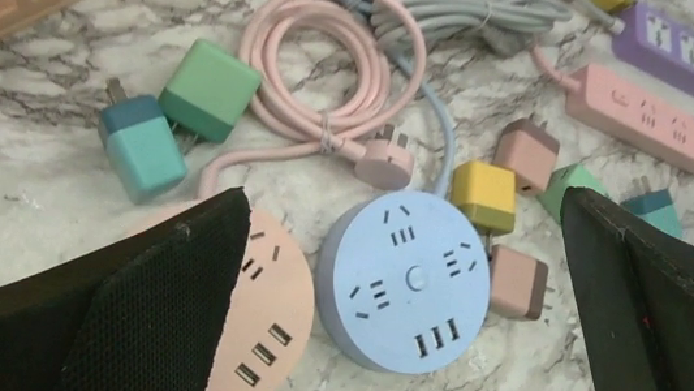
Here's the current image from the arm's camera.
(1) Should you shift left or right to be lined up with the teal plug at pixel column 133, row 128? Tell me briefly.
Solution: Looks like left.
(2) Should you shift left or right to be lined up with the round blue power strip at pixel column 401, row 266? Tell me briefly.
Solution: Looks like left.
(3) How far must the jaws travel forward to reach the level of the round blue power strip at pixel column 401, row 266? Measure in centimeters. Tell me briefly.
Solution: 7.2 cm along the approach axis.
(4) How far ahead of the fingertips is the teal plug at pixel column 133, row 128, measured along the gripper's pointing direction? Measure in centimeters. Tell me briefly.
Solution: 9.3 cm along the approach axis.
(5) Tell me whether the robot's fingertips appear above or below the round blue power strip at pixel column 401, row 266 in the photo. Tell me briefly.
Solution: The robot's fingertips appear above the round blue power strip at pixel column 401, row 266 in the photo.
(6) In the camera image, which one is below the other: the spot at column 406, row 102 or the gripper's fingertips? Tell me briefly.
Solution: The gripper's fingertips appear below the spot at column 406, row 102 in the camera image.
